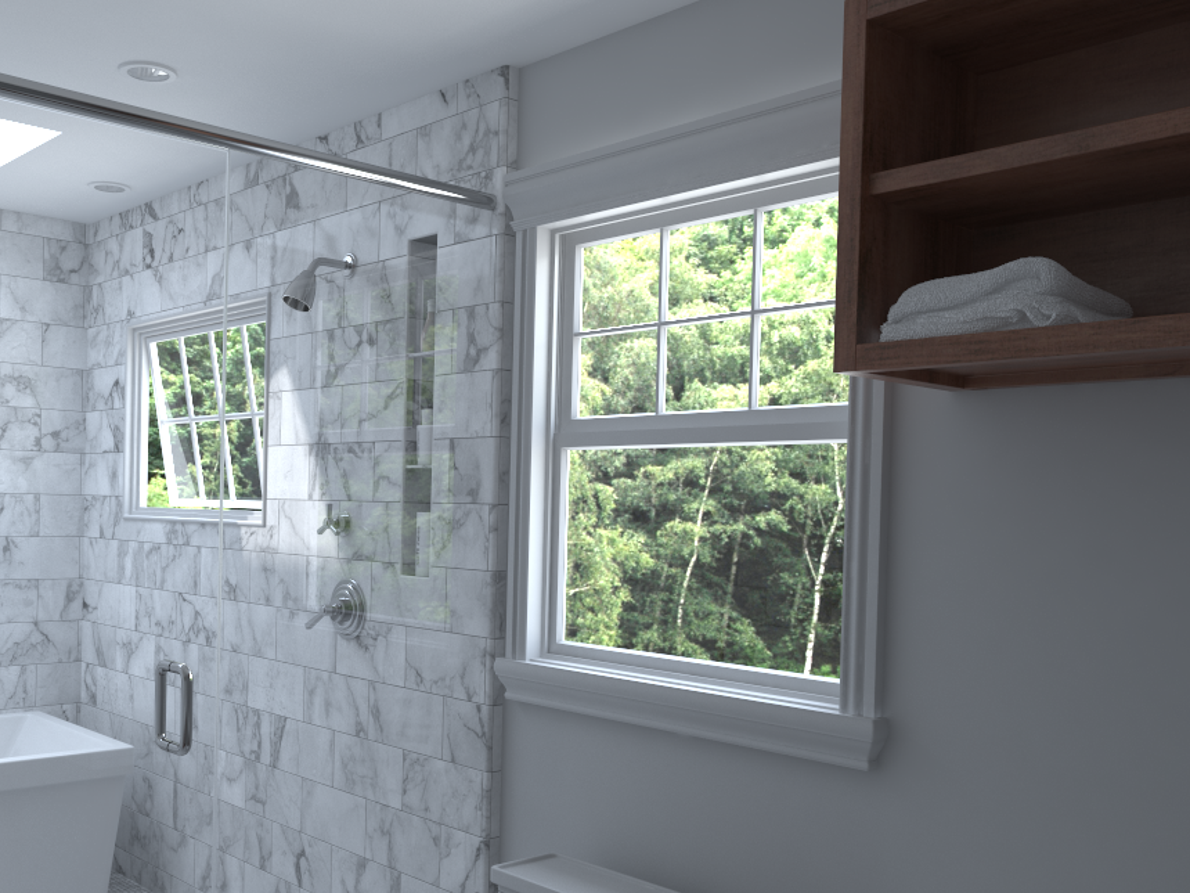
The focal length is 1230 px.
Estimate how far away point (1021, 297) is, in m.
1.772
